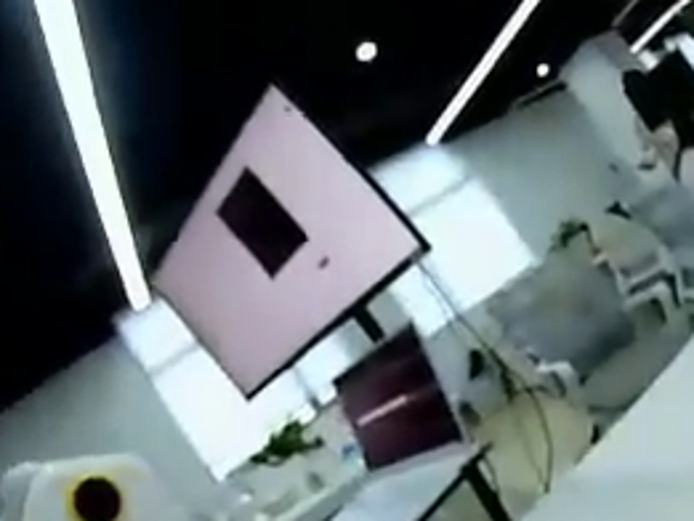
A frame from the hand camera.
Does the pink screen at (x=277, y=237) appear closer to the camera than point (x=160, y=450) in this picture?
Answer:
Yep.
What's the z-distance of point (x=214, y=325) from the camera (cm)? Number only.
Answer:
116.5
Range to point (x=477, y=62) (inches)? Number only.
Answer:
187.0
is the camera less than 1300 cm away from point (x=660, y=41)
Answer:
Yep.
